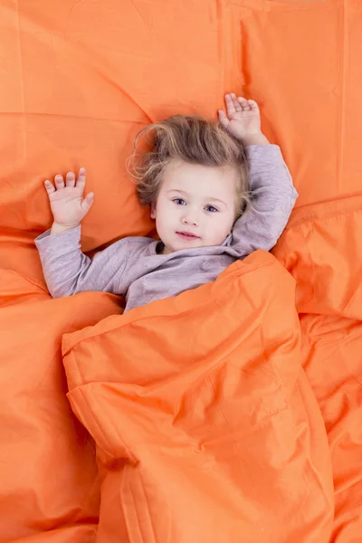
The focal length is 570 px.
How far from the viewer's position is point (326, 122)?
1.20 m

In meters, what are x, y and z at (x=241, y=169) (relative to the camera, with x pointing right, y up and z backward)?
(0.13, 0.22, -1.24)

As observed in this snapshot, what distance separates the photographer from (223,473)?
0.95 metres

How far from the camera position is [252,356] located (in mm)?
1029

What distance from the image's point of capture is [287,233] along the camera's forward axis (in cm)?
120

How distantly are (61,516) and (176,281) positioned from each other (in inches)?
19.6

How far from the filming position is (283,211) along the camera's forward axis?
119 cm

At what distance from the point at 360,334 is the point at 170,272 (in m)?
0.42

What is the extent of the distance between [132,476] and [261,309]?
37 centimetres

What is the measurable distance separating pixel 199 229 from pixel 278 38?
0.46 metres

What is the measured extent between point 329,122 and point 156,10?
438 mm

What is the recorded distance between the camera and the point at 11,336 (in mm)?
1056

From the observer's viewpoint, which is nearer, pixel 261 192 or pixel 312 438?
pixel 312 438

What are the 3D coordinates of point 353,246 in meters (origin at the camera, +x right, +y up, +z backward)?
(0.35, 0.05, -1.15)

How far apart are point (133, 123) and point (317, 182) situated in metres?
0.41

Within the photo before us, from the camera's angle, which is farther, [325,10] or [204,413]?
[325,10]

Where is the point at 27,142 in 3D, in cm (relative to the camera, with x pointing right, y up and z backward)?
(-31, 26, -116)

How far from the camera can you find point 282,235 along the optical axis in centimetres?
121

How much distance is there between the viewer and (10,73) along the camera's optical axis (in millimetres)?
1134

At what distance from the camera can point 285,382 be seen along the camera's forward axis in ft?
3.34
